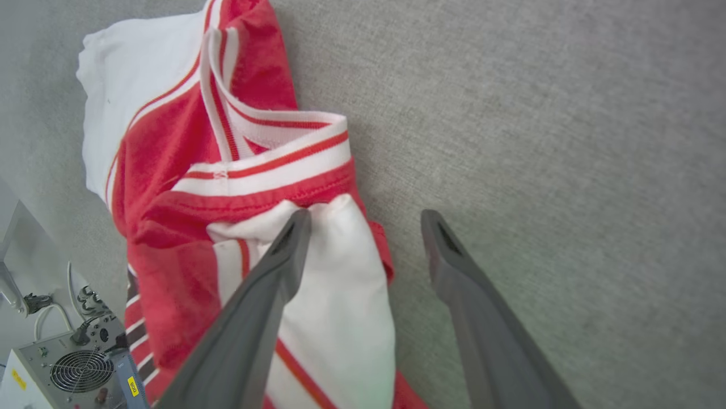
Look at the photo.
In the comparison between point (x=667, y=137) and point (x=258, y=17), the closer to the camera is point (x=667, y=137).
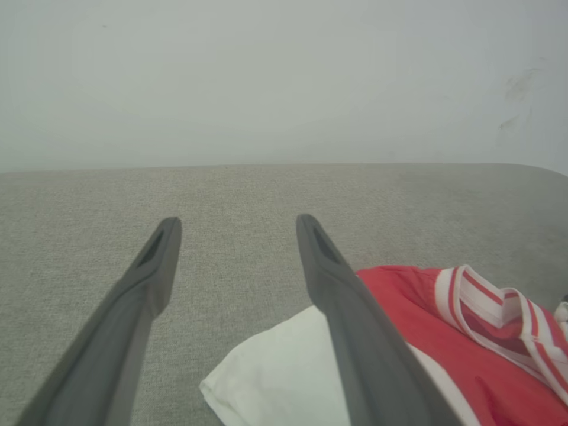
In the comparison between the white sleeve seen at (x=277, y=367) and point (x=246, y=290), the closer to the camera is the white sleeve seen at (x=277, y=367).
